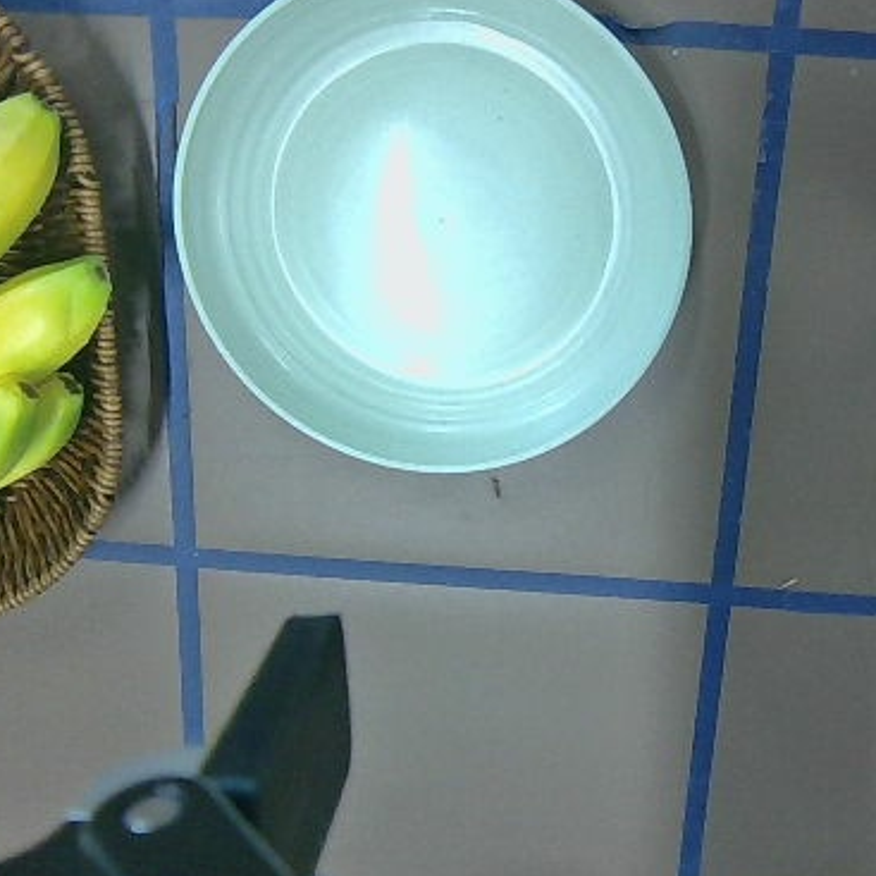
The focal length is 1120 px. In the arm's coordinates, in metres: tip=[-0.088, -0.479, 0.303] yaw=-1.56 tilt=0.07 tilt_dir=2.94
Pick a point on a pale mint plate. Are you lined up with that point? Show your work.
Pale mint plate: at (433, 194)
Going straight down, the gripper lands at: (655, 263)
Error right in the picture ≈ -0.088 m
Error up in the picture ≈ 0.026 m
Picture right, in the arm's axes = (cos(yaw), sin(yaw)) = (cos(-1.56), sin(-1.56)) = (0.011, -1.000)
Picture up, in the arm's axes = (-sin(yaw), cos(yaw)) = (1.000, 0.011)
Move = error right × picture right + error up × picture up = -0.088 × (0.011, -1.000) + 0.026 × (1.000, 0.011) = (0.025, 0.088) m
New position = tip + move = (-0.088, -0.479) + (0.025, 0.088) = (-0.063, -0.391) m
Length of the move = √(0.025² + 0.088²) = 0.091 m
Lined up (within 0.02 m)? 0.091 ≥ 0.02, so no
